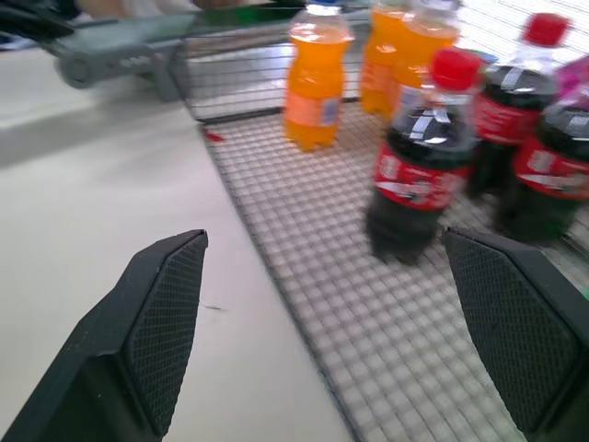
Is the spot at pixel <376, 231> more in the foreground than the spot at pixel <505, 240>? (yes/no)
No.

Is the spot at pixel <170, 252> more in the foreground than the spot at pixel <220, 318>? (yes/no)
Yes.

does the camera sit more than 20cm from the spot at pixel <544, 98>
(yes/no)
Yes.

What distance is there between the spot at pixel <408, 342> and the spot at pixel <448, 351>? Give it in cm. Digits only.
2.8

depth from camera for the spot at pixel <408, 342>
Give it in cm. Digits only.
25.3

